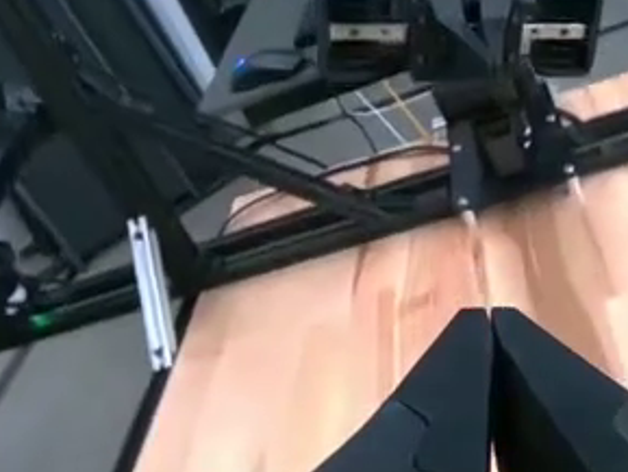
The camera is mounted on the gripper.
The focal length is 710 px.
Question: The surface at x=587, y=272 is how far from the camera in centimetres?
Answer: 55.5 centimeters

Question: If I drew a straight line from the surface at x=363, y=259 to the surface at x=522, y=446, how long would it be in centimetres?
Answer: 63.0 centimeters

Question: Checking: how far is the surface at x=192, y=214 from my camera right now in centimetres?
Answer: 81.2 centimeters

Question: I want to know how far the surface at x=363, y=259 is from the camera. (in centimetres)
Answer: 70.9 centimeters

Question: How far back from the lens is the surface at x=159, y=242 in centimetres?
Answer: 75.7 centimeters

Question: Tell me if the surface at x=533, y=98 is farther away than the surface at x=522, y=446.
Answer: yes

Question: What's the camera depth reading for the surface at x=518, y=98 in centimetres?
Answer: 63.5 centimeters

